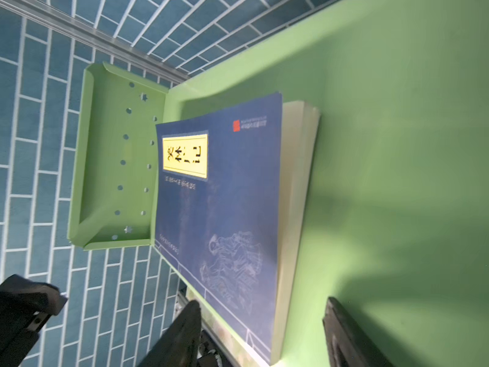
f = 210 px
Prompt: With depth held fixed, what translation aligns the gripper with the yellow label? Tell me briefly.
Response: Shift it 6.2 cm to the left and 3.8 cm up.

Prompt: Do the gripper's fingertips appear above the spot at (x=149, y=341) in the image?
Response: Yes.

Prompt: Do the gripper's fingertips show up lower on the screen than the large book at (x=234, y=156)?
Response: Yes.

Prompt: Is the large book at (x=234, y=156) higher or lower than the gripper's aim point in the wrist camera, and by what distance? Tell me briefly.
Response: Jog 5.0 cm up.

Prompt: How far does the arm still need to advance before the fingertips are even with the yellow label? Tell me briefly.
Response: 11.2 cm ahead.

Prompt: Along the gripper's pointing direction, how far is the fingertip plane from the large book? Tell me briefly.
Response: About 5.7 cm.

